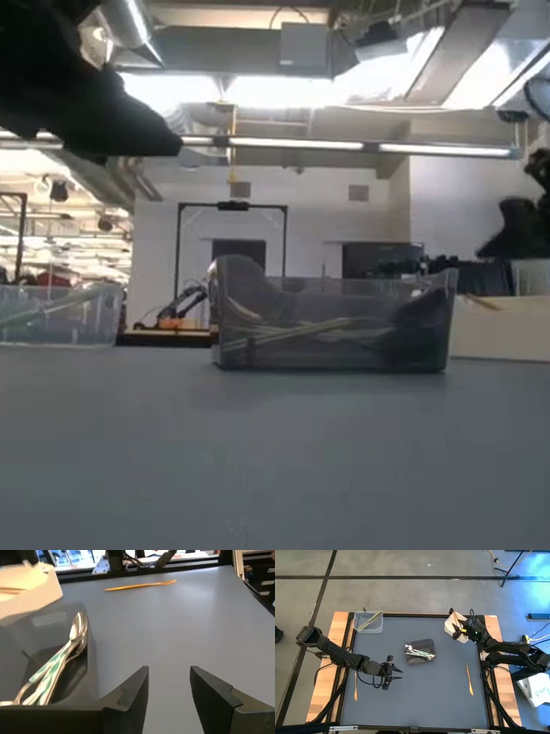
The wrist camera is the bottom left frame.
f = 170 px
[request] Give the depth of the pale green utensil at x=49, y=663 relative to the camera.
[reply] 9.9 inches
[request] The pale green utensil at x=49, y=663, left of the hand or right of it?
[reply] left
